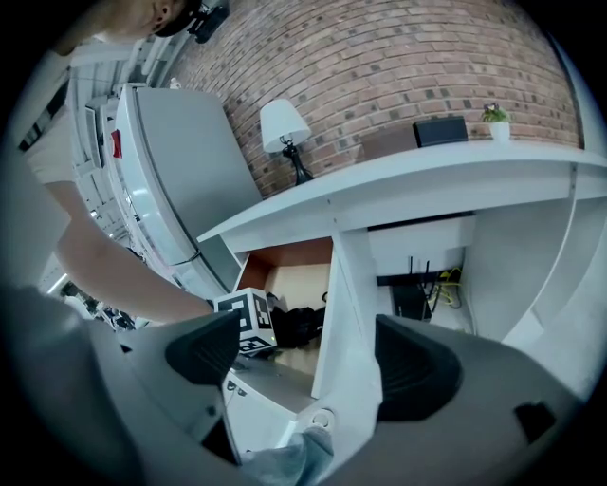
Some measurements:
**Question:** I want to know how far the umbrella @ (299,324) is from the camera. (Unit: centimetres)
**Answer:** Its depth is about 27.5 centimetres.

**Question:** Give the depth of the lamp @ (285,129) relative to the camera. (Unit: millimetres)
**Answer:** 445 millimetres.

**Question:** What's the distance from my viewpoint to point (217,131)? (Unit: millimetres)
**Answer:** The camera is 568 millimetres from point (217,131).

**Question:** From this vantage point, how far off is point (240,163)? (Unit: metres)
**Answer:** Close to 0.702 metres.

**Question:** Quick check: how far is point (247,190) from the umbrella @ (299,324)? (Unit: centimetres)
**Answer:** About 71.5 centimetres.

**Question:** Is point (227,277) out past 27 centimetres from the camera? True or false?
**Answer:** True.

